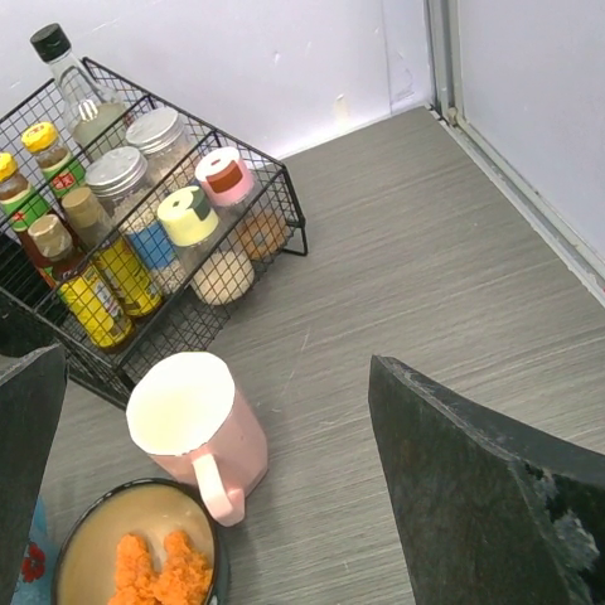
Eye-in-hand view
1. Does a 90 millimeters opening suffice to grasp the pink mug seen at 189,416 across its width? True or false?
True.
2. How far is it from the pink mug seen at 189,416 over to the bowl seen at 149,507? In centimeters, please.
The distance is about 9.4 centimeters.
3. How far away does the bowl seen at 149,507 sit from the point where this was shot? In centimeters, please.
I'd say 41.2 centimeters.
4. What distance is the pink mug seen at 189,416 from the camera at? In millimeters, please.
It's roughly 371 millimeters from the lens.
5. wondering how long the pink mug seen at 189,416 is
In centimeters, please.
11.9 centimeters.
